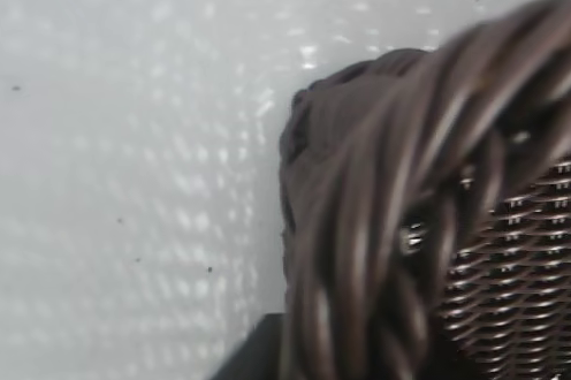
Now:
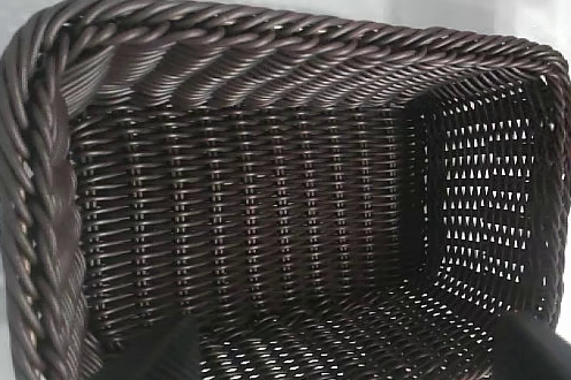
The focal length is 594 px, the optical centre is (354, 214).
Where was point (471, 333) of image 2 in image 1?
out of view
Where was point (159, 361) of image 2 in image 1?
on the gripper
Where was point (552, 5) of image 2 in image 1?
out of view
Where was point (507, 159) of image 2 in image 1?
out of view
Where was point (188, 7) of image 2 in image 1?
out of view
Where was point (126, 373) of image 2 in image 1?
on the gripper
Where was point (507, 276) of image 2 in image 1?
out of view
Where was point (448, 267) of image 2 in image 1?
out of view
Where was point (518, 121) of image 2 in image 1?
out of view
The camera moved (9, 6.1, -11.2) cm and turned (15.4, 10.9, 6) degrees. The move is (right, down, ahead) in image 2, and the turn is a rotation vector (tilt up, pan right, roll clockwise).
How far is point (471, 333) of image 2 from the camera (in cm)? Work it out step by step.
Same point in image 1: out of view, so can't triangulate
Depth by eye ≈ 35.9 cm
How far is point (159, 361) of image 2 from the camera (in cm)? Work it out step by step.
Same point in image 1: it moves with the camera, so can't triangulate
Depth by eye ≈ 9.4 cm
